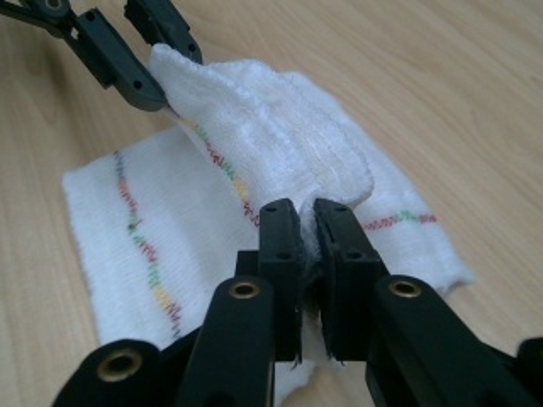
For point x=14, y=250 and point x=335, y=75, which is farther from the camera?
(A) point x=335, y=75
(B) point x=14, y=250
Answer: (A) point x=335, y=75
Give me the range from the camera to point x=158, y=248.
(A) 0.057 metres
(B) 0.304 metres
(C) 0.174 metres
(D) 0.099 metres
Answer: (C) 0.174 metres
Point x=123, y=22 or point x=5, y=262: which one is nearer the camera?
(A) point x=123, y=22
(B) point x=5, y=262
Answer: (B) point x=5, y=262
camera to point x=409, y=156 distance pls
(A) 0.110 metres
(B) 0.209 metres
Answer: (B) 0.209 metres
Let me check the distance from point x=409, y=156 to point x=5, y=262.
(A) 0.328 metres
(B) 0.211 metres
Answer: (B) 0.211 metres
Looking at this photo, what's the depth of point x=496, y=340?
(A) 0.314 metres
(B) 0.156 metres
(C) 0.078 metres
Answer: (B) 0.156 metres
